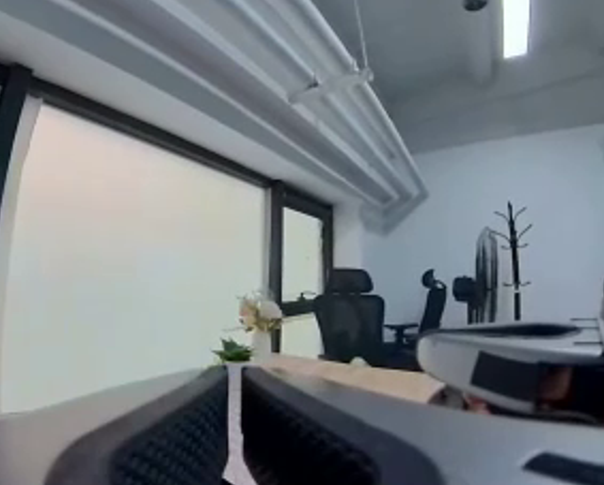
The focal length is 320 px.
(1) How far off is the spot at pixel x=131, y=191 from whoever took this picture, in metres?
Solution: 1.282 metres.
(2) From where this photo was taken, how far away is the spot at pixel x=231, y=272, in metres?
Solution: 1.898 metres.
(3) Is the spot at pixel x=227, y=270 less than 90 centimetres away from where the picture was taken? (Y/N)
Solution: N.
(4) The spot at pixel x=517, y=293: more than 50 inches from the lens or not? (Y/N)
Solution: Y.
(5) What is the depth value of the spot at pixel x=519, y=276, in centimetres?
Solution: 302.8 centimetres.
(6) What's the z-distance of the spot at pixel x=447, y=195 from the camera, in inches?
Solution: 138.9 inches.
